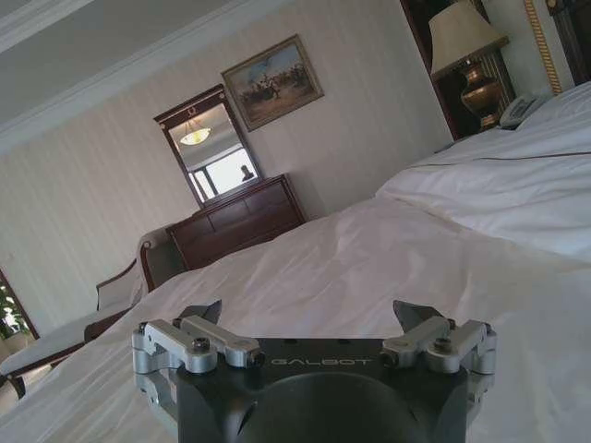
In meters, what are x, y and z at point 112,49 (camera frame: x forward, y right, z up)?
(3.091, -1.539, 1.515)

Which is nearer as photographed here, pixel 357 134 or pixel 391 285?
pixel 391 285

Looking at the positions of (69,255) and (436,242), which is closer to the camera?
(436,242)

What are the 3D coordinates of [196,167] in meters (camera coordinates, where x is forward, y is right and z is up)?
(3.540, -0.926, 0.562)

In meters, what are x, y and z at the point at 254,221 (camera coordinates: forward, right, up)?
(3.104, -0.312, 0.032)

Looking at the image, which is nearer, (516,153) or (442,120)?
(516,153)

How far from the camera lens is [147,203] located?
11.936 feet

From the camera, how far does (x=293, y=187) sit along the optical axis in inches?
138.89

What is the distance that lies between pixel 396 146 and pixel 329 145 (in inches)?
24.89

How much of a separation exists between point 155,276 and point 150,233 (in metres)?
0.360

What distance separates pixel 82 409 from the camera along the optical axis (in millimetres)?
617

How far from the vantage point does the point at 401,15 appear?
321.2 centimetres

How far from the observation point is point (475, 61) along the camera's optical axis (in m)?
2.068

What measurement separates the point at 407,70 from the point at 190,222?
2.393m

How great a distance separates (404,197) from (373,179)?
7.700 ft

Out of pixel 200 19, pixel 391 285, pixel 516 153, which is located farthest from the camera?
pixel 200 19

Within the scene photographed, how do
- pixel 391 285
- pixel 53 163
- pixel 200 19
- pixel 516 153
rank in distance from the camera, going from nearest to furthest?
pixel 391 285, pixel 516 153, pixel 200 19, pixel 53 163

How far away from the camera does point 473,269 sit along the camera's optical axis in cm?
51.4

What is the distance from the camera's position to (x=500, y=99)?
2.073 meters

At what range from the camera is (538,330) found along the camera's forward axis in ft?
1.077

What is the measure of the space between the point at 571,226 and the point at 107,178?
3.901 meters

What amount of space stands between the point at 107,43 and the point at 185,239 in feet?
5.746

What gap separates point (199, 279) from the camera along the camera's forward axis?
4.484ft
